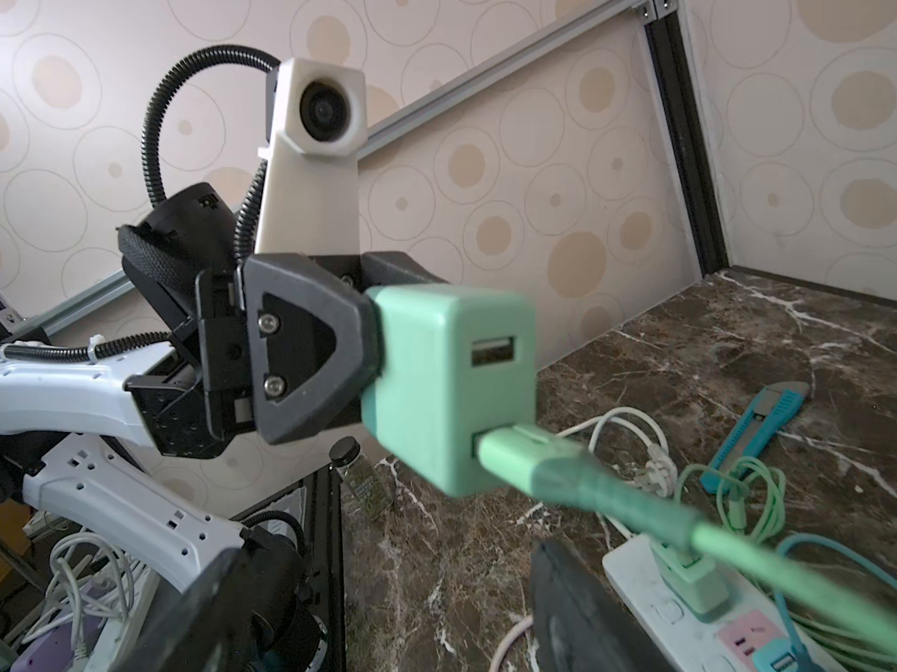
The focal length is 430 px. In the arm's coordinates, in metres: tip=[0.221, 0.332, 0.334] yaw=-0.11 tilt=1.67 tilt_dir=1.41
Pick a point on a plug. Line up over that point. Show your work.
Plug: at (522, 453)
Spot straight below the gripper: below the picture
Offset right in the picture ≈ 0.036 m
Offset up in the picture ≈ -0.007 m, after correcting for the viewing angle (in raw pixels, the point is above the landing spot)
Picture right, in the arm's axes = (cos(yaw), sin(yaw)) = (cos(-0.11), sin(-0.11)) = (0.994, -0.110)
Picture up, in the arm's axes = (-sin(yaw), cos(yaw)) = (0.110, 0.994)
Move = offset right × picture right + offset up × picture up = 0.036 × (0.994, -0.110) + (-0.007) × (0.110, 0.994) = (0.035, -0.011) m
Target = tip + move = (0.221, 0.332) + (0.035, -0.011) = (0.256, 0.321) m
Distance to move = √(0.035² + (-0.011)²) = 0.037 m
Lined up already (within 0.02 m)? 0.037 ≥ 0.02, so no
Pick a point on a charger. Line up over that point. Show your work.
Charger: at (449, 393)
Spot straight below the gripper: below the picture
Offset right in the picture ≈ 0.028 m
Offset up in the picture ≈ 0.004 m
Picture right, in the arm's axes = (cos(yaw), sin(yaw)) = (cos(-0.11), sin(-0.11)) = (0.994, -0.110)
Picture up, in the arm's axes = (-sin(yaw), cos(yaw)) = (0.110, 0.994)
Move = offset right × picture right + offset up × picture up = 0.028 × (0.994, -0.110) + 0.004 × (0.110, 0.994) = (0.028, 0.001) m
Target = tip + move = (0.221, 0.332) + (0.028, 0.001) = (0.249, 0.333) m
Distance to move = √(0.028² + 0.001²) = 0.028 m
Lined up already (within 0.02 m)? 0.028 ≥ 0.02, so no
